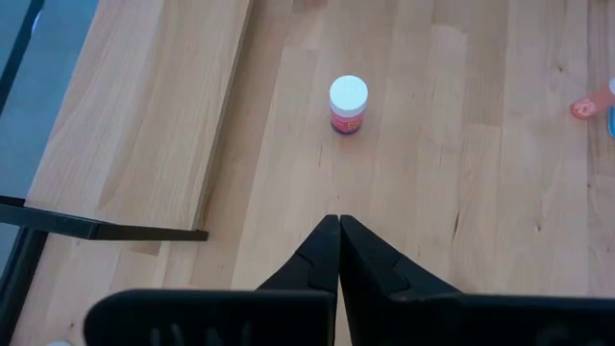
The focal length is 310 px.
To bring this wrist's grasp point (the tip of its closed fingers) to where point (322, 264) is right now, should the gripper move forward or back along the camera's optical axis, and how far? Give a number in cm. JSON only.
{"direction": "back", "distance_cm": 4.2}

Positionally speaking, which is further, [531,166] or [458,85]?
[458,85]

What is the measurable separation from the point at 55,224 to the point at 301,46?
340 mm

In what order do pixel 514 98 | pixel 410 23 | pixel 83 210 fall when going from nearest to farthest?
1. pixel 83 210
2. pixel 514 98
3. pixel 410 23

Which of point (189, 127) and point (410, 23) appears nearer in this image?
point (189, 127)

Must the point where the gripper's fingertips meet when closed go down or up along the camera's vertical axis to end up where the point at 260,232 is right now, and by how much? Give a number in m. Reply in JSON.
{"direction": "down", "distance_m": 0.047}

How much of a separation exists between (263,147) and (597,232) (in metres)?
0.387

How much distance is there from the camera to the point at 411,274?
64 mm

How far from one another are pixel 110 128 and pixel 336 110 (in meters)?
0.262

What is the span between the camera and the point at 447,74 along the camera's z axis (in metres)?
0.392

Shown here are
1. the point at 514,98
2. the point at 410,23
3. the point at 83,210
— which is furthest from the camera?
the point at 410,23

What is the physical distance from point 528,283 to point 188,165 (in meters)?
0.387

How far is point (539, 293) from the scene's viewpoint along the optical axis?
0.325 meters

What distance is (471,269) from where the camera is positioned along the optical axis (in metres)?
0.336

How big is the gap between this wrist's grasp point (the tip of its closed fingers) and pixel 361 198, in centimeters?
26.0

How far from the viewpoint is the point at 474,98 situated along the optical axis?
0.381 metres

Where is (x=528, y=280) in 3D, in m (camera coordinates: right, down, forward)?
(0.234, 0.111, 0.329)

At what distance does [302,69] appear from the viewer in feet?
1.349

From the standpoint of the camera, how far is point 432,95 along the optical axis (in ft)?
1.270

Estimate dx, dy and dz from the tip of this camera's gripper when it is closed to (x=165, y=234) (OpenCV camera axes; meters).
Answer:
(-0.139, 0.033, 0.168)

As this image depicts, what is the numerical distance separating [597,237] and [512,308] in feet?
1.374

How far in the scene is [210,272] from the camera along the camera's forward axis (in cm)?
36.0

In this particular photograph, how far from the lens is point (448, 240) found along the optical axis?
1.133 feet

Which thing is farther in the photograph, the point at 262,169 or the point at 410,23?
the point at 410,23

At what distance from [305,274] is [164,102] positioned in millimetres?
360

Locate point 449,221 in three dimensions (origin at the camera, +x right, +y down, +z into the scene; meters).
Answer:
(0.157, 0.051, 0.350)

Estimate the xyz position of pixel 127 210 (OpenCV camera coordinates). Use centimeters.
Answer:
(-19.9, 3.8, 33.5)
